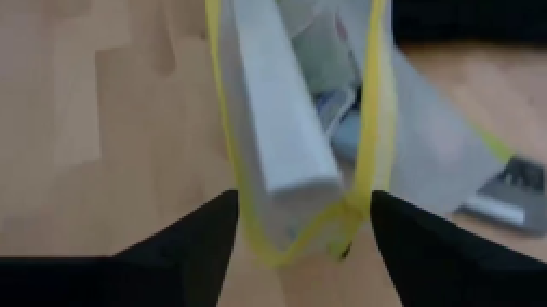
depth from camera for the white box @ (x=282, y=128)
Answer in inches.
5.3 inches
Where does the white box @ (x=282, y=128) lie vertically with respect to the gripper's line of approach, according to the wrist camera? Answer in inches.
up: 0.8 inches
